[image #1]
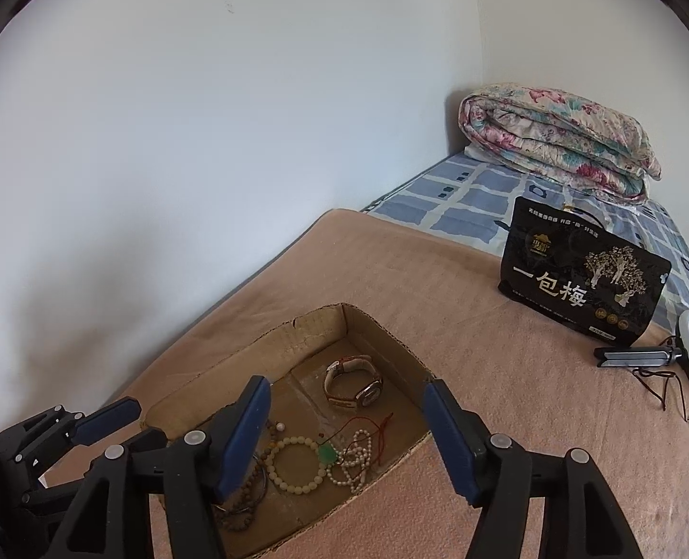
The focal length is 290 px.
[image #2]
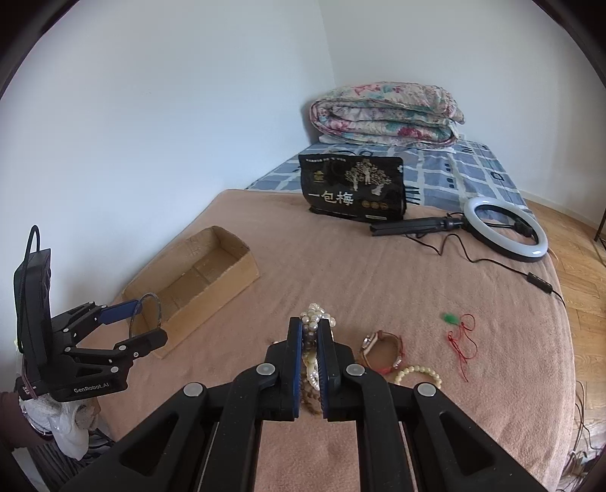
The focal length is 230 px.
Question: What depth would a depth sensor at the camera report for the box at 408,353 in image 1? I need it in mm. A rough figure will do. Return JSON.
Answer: {"result_mm": 257}

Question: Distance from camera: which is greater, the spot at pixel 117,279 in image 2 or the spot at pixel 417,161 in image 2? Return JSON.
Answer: {"result": "spot at pixel 417,161 in image 2"}

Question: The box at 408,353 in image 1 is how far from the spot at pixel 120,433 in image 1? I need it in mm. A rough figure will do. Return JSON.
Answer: {"result_mm": 373}

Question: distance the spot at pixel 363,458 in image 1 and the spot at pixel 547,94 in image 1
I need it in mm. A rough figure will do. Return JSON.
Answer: {"result_mm": 1067}

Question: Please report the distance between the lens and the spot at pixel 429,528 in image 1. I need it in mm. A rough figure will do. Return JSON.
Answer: {"result_mm": 177}

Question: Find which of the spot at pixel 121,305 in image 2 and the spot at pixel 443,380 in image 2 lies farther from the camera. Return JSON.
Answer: {"result": "spot at pixel 443,380 in image 2"}

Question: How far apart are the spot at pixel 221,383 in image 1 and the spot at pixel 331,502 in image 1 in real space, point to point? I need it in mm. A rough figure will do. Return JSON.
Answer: {"result_mm": 163}

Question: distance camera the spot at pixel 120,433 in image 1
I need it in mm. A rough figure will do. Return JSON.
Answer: {"result_mm": 257}

